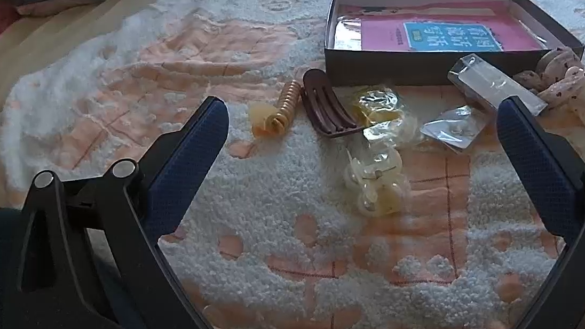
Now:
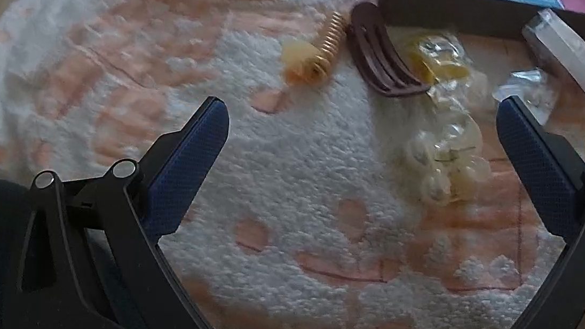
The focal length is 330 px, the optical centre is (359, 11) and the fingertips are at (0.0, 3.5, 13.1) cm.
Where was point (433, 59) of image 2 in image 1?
[369, 107]
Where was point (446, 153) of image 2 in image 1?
[372, 173]
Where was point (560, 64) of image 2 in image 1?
[483, 98]
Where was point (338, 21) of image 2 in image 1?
[293, 86]
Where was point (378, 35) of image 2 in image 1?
[325, 94]
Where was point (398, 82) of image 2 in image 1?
[339, 127]
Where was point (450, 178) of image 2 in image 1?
[378, 192]
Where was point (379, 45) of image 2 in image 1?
[327, 101]
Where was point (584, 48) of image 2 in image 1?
[507, 82]
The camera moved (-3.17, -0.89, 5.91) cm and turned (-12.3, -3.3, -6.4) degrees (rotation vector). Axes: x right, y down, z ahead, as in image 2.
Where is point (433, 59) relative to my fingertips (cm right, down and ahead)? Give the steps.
In image 1: (369, 107)
Lens distortion: small
With the camera's turn undone = (369, 107) rotated by (12.3, 3.3, 6.4) degrees = (381, 35)
Shift in x = 381 - 433 = -52 px
Pixels from centre = 381 - 359 = 22 px
Depth = (focal length × move right - pixels from centre × move ahead) / shift = (330 × (-3.17) - 22 × 5.91) / (-52) = (-1046.1 - 130.02) / (-52) = -1176.12 / (-52) = 22.6 cm
Right of the camera = (x - centre x) × depth / focal length = (433 - 359) × 22.6 / 330 = 5.1 cm
Down from the camera = (y - centre y) × depth / focal length = (59 - 11) × 22.6 / 330 = 3.3 cm
From the fingertips = (right, down, depth) - fingertips = (5.1, 3.3, 22.6) - (0.0, 3.5, 13.1) = (5.1, -0.2, 9.5) cm
Between the fingers? no
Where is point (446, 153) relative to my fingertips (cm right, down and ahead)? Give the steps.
In image 1: (372, 173)
Lens distortion: too large to triangulate
Depth by eye ≈ 14.4 cm
Right of the camera ≈ 4.1 cm
Down from the camera ≈ 6.8 cm
From the fingertips = (right, down, depth) - fingertips = (4.1, 6.8, 14.4) - (0.0, 3.5, 13.1) = (4.1, 3.3, 1.3) cm
Between the fingers? no
